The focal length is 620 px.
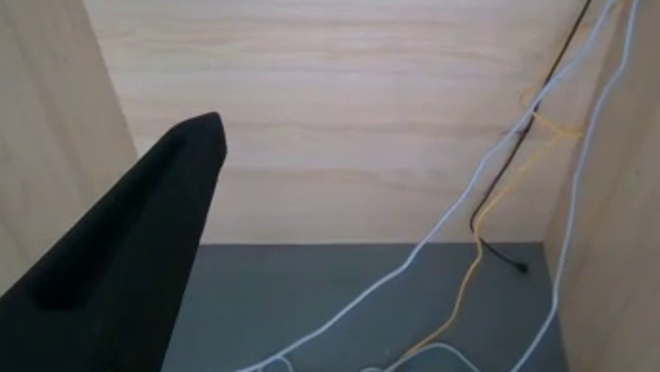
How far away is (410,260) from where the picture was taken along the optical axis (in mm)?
1323

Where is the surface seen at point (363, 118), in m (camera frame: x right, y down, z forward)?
(0.061, -0.114, 1.104)

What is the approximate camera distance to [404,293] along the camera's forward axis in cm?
128.4

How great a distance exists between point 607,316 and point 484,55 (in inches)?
18.39

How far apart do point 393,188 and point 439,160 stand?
0.115 metres

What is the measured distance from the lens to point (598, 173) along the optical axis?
1.019m

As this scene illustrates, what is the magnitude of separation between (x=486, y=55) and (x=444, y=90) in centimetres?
9.4

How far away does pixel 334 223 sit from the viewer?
4.323 ft

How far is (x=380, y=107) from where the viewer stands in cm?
108.3

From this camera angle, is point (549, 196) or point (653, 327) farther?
point (549, 196)

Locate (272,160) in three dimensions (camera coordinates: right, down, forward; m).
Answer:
(-0.099, -0.045, 1.188)

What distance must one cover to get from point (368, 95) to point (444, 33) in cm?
17.3

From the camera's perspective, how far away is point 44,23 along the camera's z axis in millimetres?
867

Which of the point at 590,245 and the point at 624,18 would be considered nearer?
the point at 624,18

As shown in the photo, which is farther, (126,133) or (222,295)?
(222,295)

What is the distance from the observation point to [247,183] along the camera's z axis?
4.055 ft

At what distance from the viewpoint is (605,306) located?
1004mm

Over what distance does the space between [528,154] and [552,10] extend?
0.305 m

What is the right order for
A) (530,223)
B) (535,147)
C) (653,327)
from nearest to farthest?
(653,327)
(535,147)
(530,223)

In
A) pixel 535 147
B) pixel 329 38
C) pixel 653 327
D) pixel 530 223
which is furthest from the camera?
pixel 530 223

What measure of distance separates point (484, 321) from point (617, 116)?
1.631 ft

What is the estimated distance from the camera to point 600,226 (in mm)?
1015

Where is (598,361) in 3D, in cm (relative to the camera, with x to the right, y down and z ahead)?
(45.4, 29.9, 103.6)
